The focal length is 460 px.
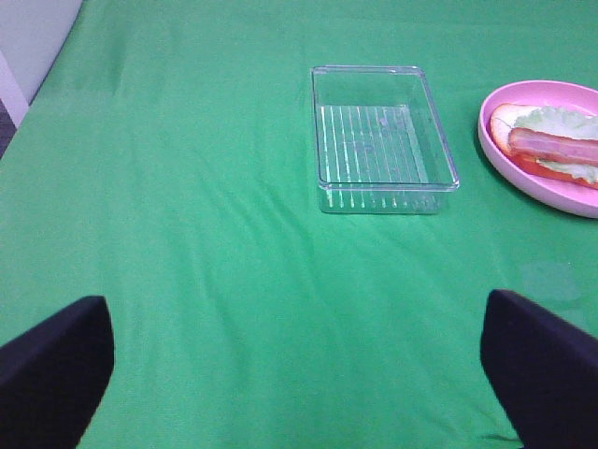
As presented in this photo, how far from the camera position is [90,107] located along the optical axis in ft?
1.819

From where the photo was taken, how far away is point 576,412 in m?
0.086

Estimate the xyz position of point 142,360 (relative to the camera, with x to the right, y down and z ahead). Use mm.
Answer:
(-121, 123, 364)

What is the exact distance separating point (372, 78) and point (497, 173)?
0.595 feet

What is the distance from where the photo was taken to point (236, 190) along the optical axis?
48.1 cm

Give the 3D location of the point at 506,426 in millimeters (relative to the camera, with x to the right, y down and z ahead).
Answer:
(155, 164, 345)

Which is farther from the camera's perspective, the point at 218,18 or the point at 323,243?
the point at 218,18

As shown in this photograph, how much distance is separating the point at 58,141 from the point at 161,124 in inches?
4.37

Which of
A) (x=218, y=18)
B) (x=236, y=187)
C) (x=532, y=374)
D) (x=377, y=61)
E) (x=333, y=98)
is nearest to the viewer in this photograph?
(x=532, y=374)

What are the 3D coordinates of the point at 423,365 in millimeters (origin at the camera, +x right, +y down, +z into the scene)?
(102, 129, 372)

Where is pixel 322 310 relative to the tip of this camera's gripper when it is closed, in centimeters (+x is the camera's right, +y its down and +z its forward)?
(2.2, 6.0, 27.8)

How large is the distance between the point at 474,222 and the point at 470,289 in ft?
0.264

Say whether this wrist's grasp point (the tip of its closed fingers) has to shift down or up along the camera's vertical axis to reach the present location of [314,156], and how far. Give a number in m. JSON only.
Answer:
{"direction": "up", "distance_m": 0.085}

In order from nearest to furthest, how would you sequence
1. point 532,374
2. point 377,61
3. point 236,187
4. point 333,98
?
point 532,374, point 236,187, point 333,98, point 377,61

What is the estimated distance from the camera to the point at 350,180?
0.498 meters

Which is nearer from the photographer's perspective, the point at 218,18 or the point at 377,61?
the point at 377,61

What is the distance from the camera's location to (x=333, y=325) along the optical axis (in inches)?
15.33

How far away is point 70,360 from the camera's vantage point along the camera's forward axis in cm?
9.9

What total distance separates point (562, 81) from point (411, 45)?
206 millimetres

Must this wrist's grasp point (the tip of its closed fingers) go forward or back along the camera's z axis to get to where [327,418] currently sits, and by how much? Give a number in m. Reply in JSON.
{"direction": "forward", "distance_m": 0.223}

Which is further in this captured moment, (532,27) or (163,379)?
(532,27)

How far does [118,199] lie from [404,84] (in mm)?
354

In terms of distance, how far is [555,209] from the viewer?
1.588 ft

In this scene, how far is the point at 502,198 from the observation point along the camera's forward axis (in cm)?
49.0

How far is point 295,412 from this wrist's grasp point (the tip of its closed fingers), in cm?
25.6

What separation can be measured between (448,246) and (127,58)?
47.4 centimetres

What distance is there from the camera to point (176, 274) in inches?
16.29
